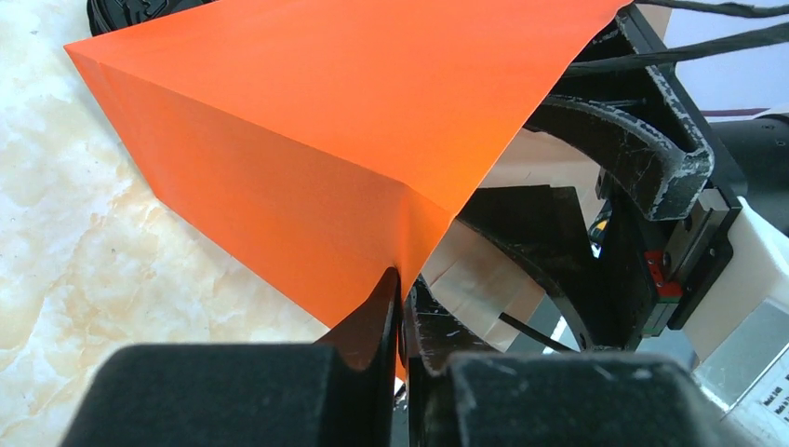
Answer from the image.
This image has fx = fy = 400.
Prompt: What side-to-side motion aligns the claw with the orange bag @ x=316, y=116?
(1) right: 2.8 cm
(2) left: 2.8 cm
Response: 2

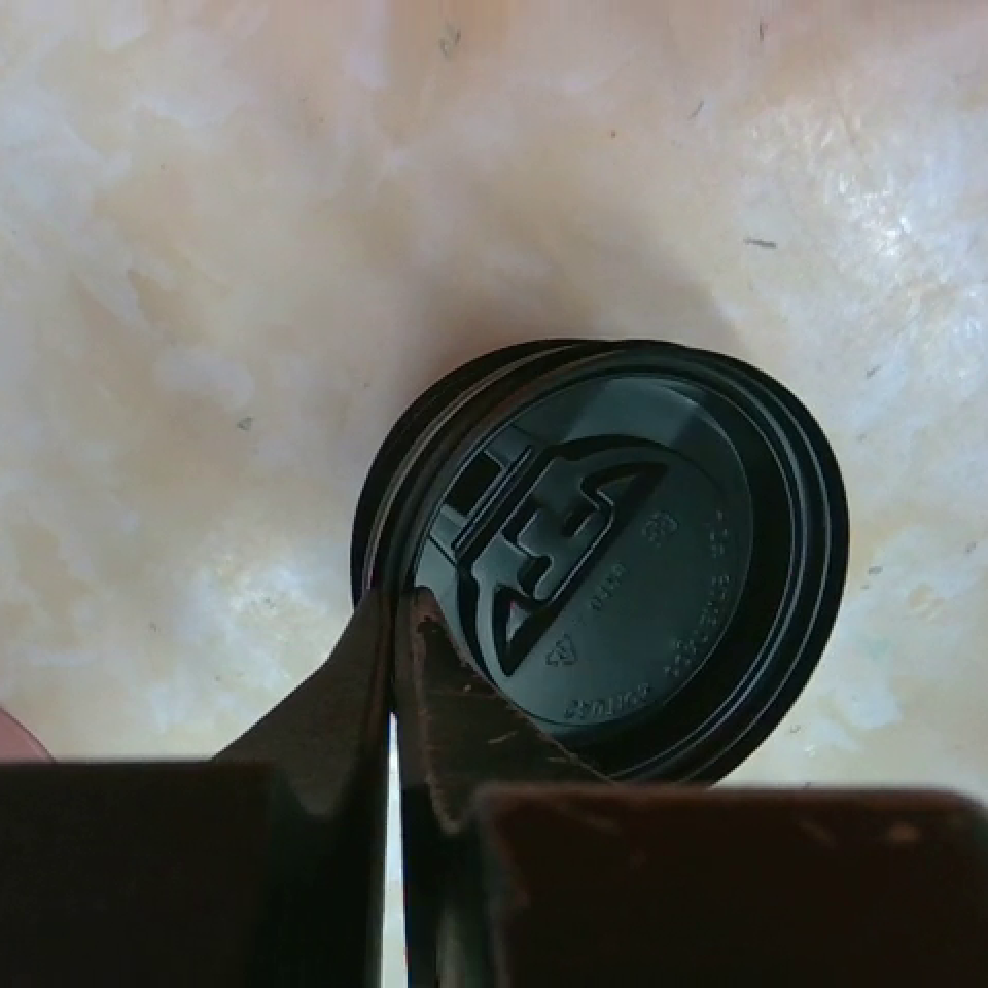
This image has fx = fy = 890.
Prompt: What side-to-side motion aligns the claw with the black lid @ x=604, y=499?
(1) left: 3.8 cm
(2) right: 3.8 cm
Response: 2

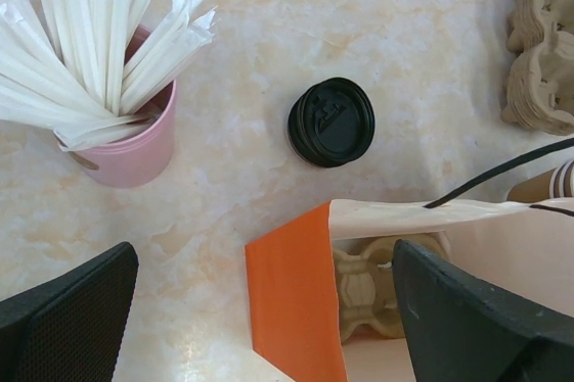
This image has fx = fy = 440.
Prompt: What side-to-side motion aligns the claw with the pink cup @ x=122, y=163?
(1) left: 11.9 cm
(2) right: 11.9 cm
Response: 1

